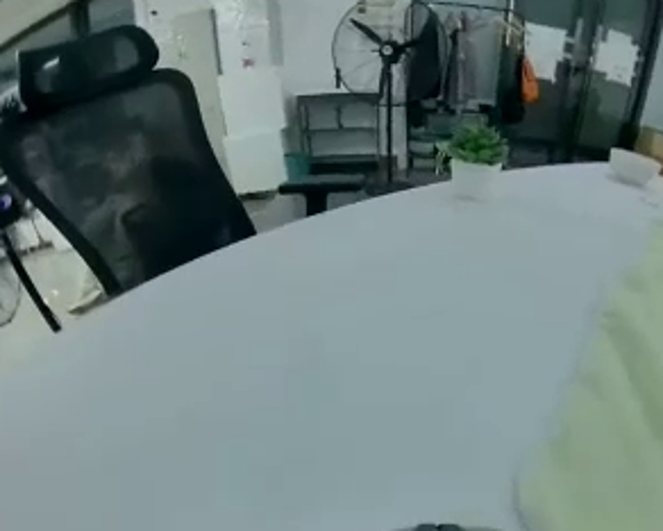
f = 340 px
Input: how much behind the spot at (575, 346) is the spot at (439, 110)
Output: Around 9.8 ft.
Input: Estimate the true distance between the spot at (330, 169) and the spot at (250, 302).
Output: Around 10.3 ft.
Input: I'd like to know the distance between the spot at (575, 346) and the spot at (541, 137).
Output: Around 12.6 ft.
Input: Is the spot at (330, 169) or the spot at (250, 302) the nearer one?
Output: The spot at (250, 302).
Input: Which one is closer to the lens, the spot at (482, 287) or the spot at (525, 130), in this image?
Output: The spot at (482, 287).
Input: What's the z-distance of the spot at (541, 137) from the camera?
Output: Around 10.3 ft.
